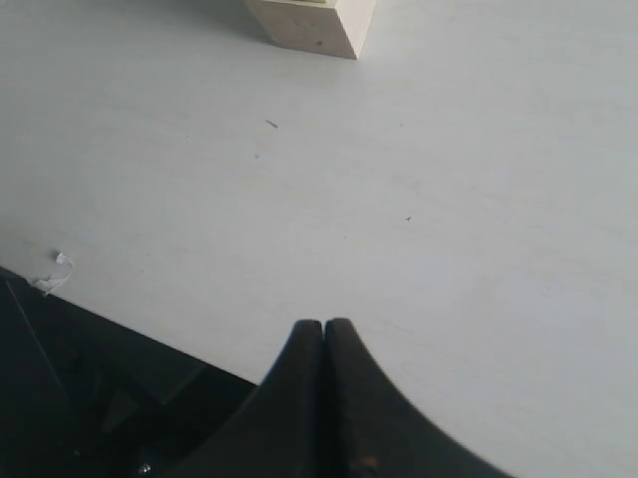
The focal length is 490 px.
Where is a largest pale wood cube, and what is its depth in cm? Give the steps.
Location: (331, 27)
Opposite edges: (265, 29), (367, 29)
Span in the image = 367 - 265 = 102 px
Real span ≈ 8.7 cm
Depth = focal length · real span / span in the image = 490 · 8.7 / 102 = 41.8 cm
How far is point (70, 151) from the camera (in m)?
0.507
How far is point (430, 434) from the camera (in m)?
0.071
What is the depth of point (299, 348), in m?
0.100
